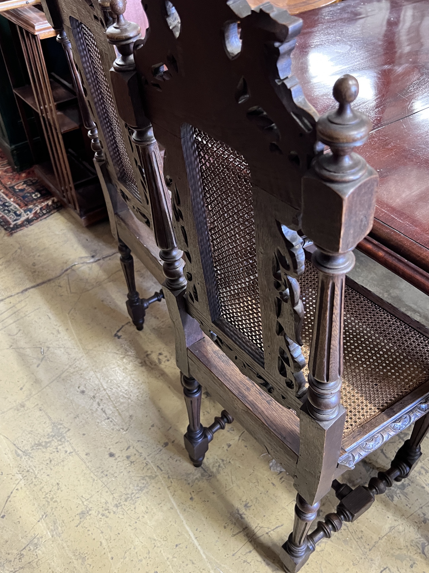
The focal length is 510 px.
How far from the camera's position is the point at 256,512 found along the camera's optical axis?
4.85 ft

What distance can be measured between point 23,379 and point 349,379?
1236 mm

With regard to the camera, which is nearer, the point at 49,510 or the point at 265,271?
the point at 265,271

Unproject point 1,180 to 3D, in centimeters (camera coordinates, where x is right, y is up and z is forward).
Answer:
(-121, 60, 284)

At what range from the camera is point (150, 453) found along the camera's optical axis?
5.33 ft

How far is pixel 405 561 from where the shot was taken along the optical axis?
1.37 metres

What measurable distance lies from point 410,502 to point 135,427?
0.87m

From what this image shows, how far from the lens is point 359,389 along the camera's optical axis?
1.13 meters

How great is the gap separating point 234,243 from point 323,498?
3.23 ft

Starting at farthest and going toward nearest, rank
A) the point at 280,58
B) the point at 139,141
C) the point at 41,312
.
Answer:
the point at 41,312, the point at 139,141, the point at 280,58

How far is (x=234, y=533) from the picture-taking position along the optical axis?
1439 millimetres

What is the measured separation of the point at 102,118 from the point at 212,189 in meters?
0.64

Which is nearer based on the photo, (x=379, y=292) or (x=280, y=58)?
(x=280, y=58)

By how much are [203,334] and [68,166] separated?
1430mm

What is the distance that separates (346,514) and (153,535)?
54cm

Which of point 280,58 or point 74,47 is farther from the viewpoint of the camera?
point 74,47

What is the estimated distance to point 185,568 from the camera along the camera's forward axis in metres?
1.38

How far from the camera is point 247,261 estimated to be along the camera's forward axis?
85cm

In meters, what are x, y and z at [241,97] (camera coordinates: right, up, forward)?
(0.03, 0.23, 0.62)

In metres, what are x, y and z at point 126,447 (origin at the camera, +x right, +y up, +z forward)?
(-0.28, -0.52, 1.64)

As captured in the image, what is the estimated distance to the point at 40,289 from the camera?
7.23 ft

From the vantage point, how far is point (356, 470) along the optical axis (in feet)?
5.12

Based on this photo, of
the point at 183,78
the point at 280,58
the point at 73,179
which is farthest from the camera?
the point at 73,179
